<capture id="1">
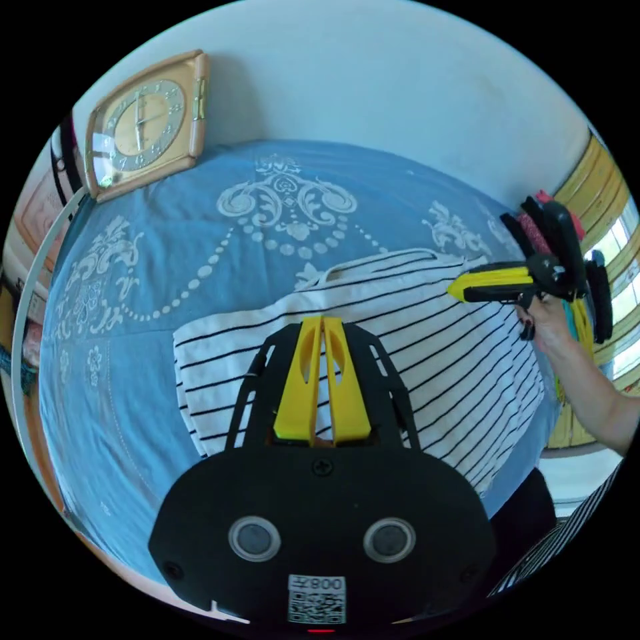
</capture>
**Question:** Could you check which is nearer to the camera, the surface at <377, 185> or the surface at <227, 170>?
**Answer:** the surface at <227, 170>

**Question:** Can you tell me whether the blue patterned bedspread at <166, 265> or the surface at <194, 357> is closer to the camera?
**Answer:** the surface at <194, 357>

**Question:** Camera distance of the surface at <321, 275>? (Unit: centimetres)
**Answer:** 29.2 centimetres

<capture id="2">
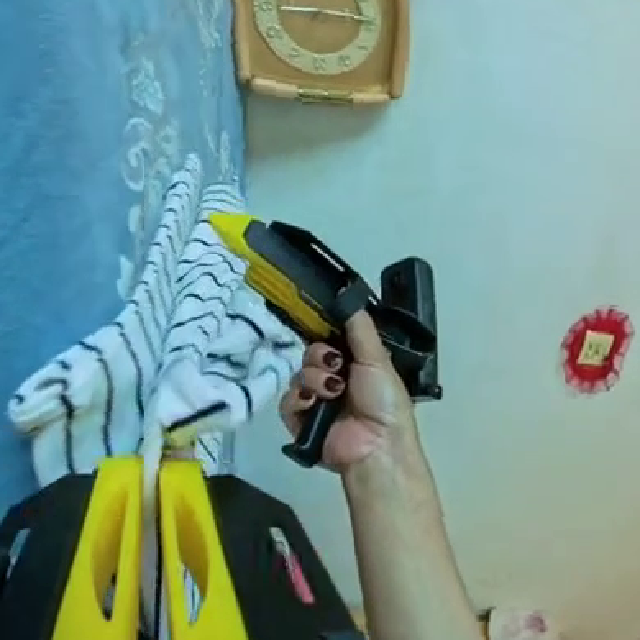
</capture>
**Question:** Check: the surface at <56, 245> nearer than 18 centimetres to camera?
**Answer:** no

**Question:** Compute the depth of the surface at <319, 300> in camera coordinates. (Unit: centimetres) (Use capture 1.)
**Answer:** 26.8 centimetres

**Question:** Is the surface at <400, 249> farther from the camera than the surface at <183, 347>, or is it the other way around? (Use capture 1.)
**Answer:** the surface at <400, 249>

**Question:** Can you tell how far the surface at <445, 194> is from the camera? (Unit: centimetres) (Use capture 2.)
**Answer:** 147.3 centimetres

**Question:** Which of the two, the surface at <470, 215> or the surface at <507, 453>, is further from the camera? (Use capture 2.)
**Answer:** the surface at <507, 453>

